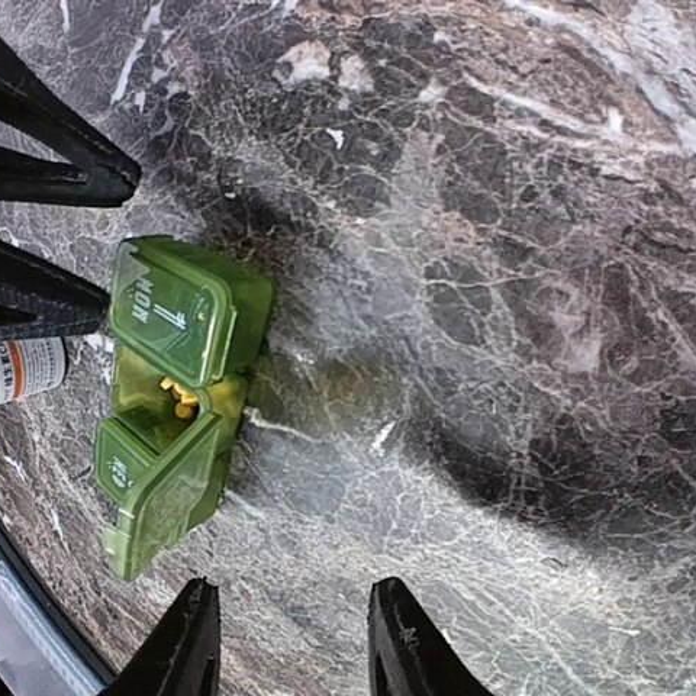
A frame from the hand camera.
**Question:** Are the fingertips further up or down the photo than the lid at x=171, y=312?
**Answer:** down

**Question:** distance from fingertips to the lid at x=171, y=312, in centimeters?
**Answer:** 7.2 cm

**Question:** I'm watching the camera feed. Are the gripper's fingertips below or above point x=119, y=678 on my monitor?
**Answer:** above

